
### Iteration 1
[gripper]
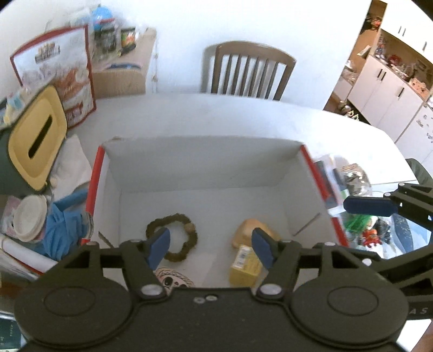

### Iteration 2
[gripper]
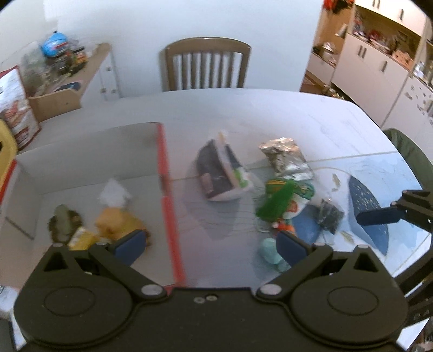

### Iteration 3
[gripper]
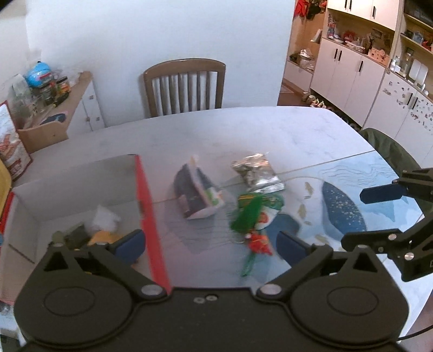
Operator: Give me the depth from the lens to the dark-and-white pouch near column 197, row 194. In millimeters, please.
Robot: 330
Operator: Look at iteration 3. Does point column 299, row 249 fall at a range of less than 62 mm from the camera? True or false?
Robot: False.
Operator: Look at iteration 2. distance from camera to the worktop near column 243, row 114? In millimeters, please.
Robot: 458
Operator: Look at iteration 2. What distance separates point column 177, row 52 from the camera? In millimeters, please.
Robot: 762
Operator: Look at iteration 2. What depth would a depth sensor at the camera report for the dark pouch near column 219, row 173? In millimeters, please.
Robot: 304
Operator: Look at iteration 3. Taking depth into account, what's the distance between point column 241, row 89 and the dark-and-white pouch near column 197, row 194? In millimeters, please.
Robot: 1021
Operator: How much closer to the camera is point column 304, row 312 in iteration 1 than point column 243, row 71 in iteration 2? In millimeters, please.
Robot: 842
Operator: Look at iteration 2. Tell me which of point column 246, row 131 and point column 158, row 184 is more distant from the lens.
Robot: point column 246, row 131
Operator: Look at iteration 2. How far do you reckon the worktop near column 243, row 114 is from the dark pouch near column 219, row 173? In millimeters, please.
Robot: 226
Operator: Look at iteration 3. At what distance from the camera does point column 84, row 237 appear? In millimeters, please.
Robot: 275
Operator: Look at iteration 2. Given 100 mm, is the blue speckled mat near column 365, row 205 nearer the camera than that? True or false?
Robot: False.
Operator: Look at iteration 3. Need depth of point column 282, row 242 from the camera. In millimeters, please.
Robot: 123
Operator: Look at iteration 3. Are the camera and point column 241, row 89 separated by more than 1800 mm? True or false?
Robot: False.
